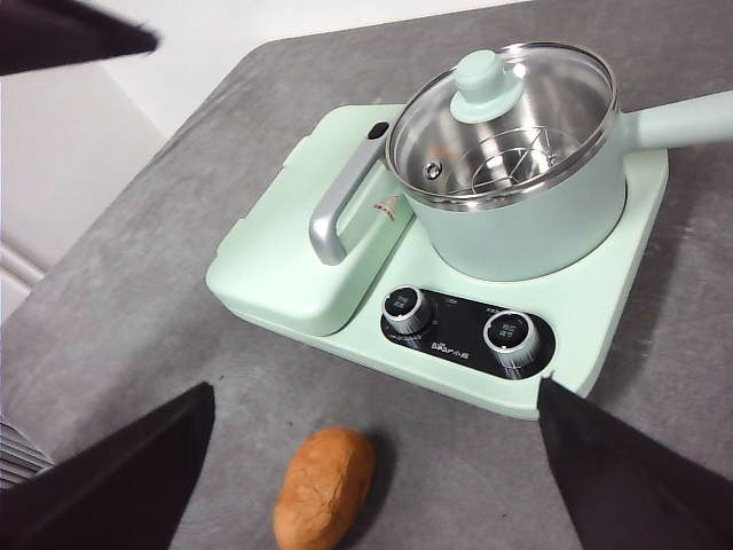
Reading this image like a line of English text, which would you reach first, the lid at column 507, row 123 or the potato? Answer in JSON. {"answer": "the potato"}
If the lid gets towed away from the middle of the image, which side goes first, left or right? Answer in JSON. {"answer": "right"}
Is a small rightward camera yaw a good way to centre the pot at column 505, row 149? Answer in JSON. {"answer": "yes"}
If you faced the camera, which of your ears, left or right, would be nearer to the pot at column 505, row 149? Answer in JSON. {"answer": "left"}
